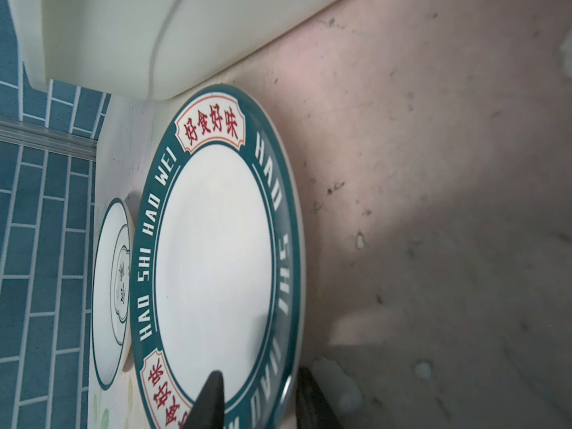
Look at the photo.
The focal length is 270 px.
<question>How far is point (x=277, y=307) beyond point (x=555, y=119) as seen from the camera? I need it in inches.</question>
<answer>1.0 inches</answer>
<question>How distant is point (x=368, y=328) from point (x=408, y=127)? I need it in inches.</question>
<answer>2.2 inches</answer>
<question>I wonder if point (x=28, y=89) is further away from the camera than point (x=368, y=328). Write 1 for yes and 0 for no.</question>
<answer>1</answer>
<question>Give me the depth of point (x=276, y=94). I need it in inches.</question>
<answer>4.9 inches</answer>
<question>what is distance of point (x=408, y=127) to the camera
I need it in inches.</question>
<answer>3.2 inches</answer>
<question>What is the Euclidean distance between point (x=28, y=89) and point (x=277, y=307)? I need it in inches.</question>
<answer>25.0 inches</answer>
